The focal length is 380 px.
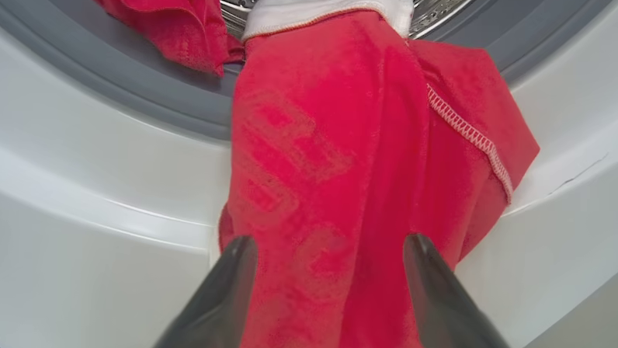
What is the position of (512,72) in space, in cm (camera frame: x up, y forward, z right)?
(4.8, 17.7, 9.7)

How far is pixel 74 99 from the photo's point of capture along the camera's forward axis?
0.625 ft

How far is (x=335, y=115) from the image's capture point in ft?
0.543

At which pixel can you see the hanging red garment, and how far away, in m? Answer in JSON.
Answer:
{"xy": [329, 224], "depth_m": 0.167}

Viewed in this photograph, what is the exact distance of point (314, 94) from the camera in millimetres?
167

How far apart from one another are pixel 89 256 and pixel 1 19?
0.139 m

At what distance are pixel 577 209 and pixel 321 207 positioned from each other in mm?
158

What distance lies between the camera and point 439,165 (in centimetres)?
17.2

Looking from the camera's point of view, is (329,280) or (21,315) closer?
(329,280)

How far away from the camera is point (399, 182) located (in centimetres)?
17.3

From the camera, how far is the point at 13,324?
299 mm

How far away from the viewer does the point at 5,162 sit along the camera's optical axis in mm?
208

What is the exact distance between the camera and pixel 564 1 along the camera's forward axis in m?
0.157

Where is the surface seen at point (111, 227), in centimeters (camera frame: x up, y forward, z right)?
(-3.2, 22.5, -11.5)

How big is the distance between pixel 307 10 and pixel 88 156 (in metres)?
0.143

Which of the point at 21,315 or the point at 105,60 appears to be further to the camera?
the point at 21,315

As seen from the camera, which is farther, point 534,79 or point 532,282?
point 532,282

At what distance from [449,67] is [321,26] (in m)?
0.067
